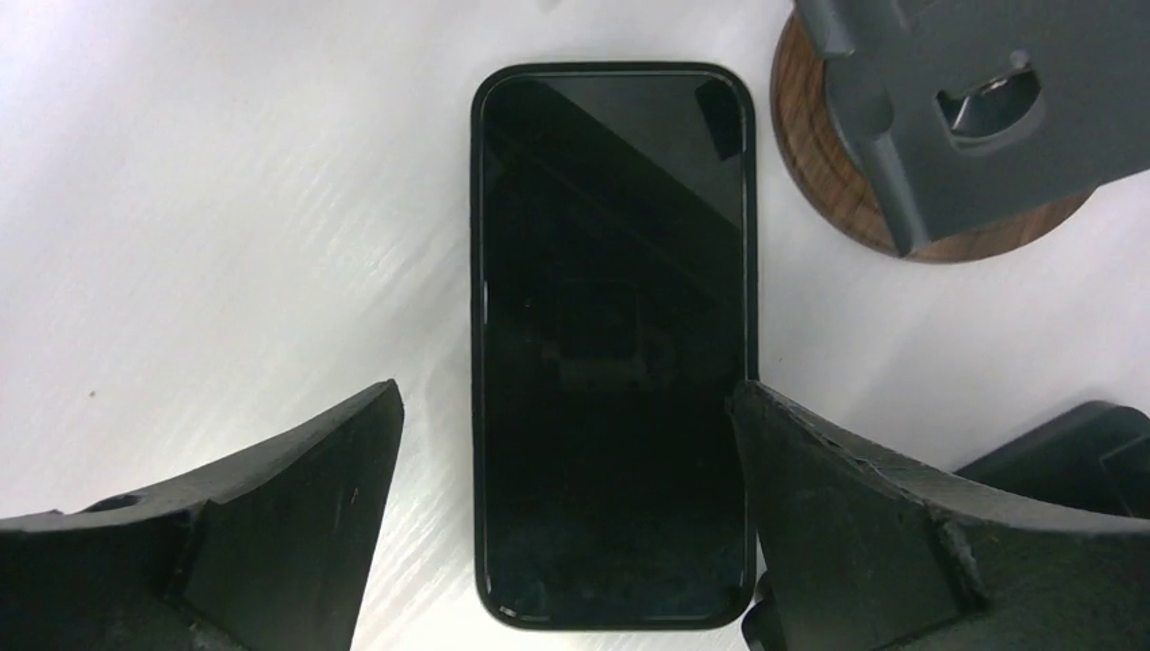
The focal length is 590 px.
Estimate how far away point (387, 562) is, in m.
0.17
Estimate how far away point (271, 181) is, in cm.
16.7
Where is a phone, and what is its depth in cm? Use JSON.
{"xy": [612, 143], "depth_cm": 16.0}
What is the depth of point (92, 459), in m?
0.17
